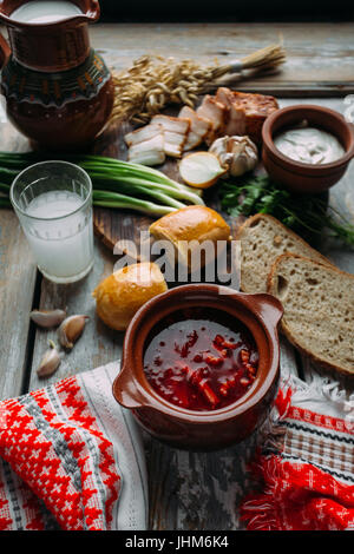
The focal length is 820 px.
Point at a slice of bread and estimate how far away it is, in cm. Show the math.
Position in the image: (267, 250)
Edge pixels: (241, 263), (296, 235)
Size in pixels = √((296 - 241)² + (263 - 235)²) = 62 px
True size ≈ 5.7 cm
Distance = focal length · true size / size in pixels = 820 · 5.7 / 62 = 75.4 cm
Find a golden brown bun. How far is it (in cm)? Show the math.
Position in the image: (190, 229)
Edge pixels: (150, 231), (228, 226)
Size in pixels = √((228 - 150)² + (231 - 226)²) = 78 px
True size ≈ 6.8 cm
Distance = focal length · true size / size in pixels = 820 · 6.8 / 78 = 71.5 cm
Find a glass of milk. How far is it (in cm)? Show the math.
Position in the image: (57, 218)
Edge pixels: (44, 162), (71, 282)
Size in pixels = √((71 - 44)² + (282 - 162)²) = 123 px
True size ≈ 10.8 cm
Distance = focal length · true size / size in pixels = 820 · 10.8 / 123 = 72.0 cm
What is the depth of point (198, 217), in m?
0.72
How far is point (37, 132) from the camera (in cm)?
78.6
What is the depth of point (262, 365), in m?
0.61
